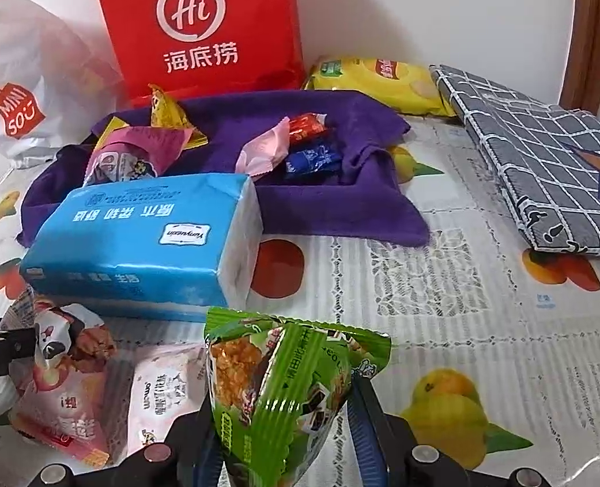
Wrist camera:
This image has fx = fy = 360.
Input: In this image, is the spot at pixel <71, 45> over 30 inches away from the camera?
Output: nope
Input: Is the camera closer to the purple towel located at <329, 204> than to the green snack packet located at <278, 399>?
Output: nope
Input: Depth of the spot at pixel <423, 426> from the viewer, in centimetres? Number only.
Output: 16
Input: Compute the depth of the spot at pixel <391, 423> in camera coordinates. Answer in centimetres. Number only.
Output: 8
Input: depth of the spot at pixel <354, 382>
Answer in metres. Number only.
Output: 0.10
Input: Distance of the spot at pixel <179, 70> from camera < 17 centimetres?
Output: nope
